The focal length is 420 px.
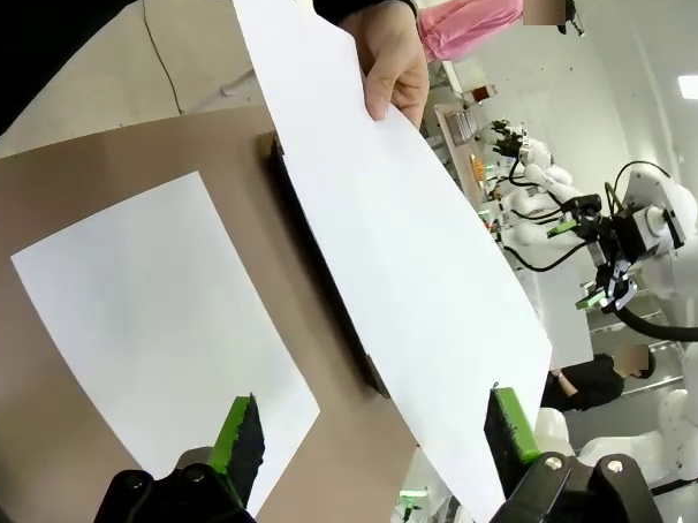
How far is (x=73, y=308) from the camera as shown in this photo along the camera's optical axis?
0.793ft

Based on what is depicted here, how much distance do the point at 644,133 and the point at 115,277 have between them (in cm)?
455.7

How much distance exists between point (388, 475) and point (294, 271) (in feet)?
1.117

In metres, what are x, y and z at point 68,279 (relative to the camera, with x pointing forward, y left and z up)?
(0.243, 0.195, -0.012)

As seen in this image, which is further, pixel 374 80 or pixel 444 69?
pixel 444 69

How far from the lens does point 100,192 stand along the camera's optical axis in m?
0.282

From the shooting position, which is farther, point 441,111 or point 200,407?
point 441,111

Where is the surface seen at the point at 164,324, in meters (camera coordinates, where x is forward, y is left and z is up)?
(0.310, 0.149, -0.050)

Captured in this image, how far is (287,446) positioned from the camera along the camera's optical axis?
399mm

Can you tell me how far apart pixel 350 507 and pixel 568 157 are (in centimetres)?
488.9

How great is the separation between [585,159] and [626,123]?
2.391 feet

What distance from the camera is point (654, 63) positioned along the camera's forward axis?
262.3 centimetres

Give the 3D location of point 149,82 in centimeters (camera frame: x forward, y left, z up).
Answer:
(146.1, 81.8, 73.6)

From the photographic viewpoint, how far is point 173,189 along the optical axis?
352 mm

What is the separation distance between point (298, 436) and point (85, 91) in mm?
1397

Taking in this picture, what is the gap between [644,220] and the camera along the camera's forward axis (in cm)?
43.5

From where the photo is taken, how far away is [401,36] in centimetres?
28.7

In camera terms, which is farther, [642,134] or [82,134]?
[642,134]

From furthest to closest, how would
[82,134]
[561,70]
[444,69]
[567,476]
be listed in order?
[561,70] → [444,69] → [82,134] → [567,476]

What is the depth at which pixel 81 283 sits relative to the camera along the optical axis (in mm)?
252

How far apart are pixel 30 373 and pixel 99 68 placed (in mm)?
1496

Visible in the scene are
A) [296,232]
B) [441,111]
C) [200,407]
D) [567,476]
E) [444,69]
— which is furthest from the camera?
[444,69]

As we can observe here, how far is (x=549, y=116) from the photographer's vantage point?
4299mm
